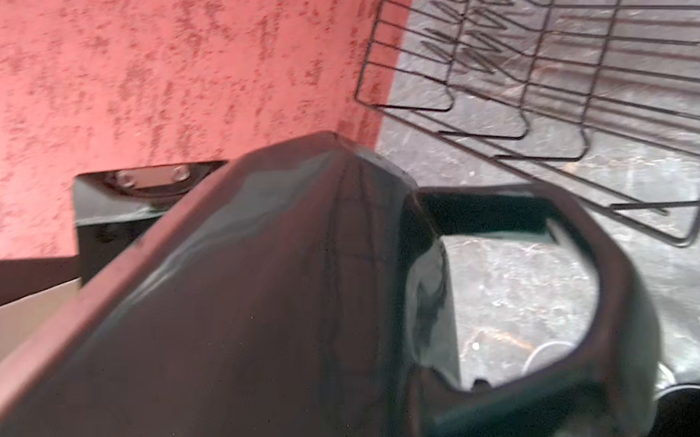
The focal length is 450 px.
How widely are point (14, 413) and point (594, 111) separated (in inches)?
16.74

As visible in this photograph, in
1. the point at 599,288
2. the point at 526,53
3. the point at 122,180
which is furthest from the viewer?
the point at 526,53

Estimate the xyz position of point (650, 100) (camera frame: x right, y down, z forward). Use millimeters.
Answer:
(251, -91, 327)

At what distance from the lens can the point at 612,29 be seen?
354 mm

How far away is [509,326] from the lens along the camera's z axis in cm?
45.8

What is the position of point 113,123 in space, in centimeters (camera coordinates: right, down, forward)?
(-30.8, -12.4, 67.0)

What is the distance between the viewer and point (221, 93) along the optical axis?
0.70 meters

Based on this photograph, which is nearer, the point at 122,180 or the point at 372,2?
the point at 122,180

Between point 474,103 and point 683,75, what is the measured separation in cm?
25.3

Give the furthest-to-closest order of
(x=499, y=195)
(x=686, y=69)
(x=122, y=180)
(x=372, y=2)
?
(x=372, y=2)
(x=686, y=69)
(x=122, y=180)
(x=499, y=195)

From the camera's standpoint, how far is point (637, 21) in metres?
0.34

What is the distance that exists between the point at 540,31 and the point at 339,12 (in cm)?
39.1

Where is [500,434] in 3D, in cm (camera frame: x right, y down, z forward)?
(2.1, 2.8, 6.4)

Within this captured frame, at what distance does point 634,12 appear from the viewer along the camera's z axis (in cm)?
34.1

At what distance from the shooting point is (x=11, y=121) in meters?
0.63

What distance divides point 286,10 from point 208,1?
0.11 meters

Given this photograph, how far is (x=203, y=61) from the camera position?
681mm

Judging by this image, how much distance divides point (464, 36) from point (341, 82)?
0.858ft

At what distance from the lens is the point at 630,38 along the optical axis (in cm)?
33.8

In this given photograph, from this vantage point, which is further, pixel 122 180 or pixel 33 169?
pixel 33 169

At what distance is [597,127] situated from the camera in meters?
0.37

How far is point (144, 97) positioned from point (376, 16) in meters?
0.36

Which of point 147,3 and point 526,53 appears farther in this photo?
point 147,3
